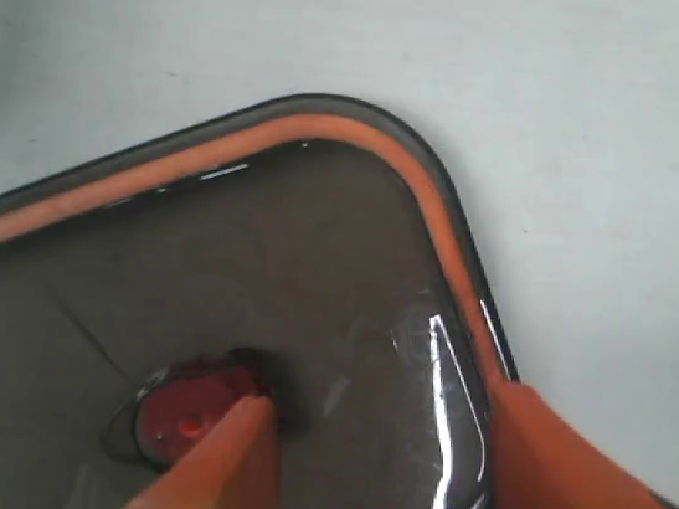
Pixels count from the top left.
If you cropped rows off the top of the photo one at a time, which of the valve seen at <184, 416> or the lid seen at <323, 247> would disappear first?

The lid

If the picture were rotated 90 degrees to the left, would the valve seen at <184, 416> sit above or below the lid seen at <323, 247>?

Below

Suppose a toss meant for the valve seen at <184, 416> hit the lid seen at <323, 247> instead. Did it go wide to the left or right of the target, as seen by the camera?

Right

